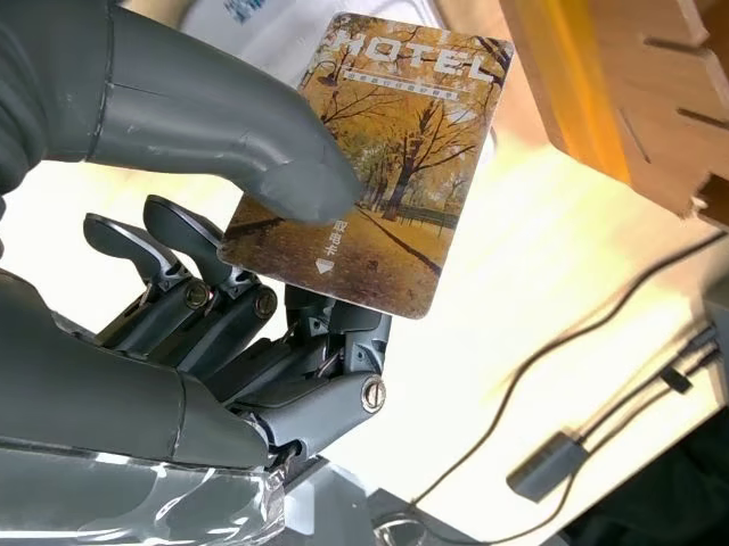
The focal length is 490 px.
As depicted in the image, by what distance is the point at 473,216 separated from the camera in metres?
0.315

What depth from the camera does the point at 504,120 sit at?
29.0 cm

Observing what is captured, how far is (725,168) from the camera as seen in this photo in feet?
0.568

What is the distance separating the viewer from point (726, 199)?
200 mm

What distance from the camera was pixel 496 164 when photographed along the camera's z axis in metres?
0.303

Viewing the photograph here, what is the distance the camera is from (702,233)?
38.2 centimetres

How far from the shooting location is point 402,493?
426 mm
